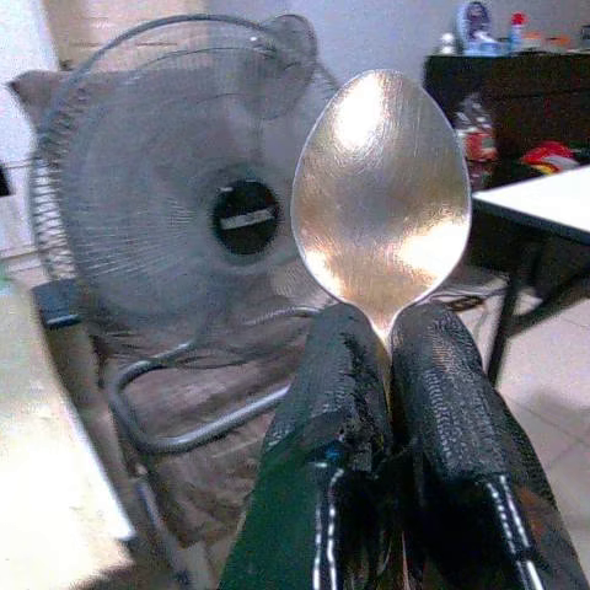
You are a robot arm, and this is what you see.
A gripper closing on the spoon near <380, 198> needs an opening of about 1.8 inches.
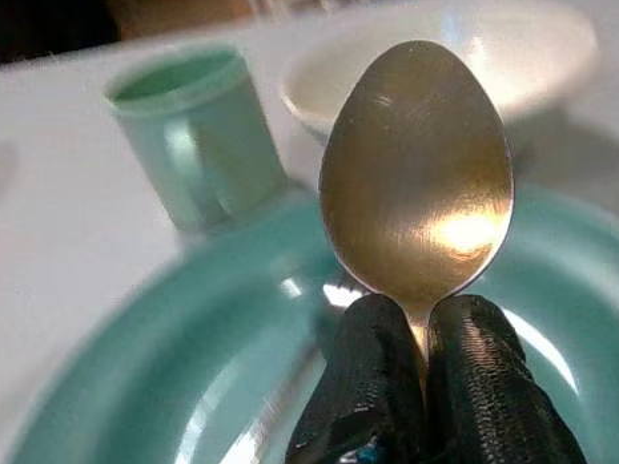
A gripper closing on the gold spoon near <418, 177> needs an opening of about 1.8 inches.
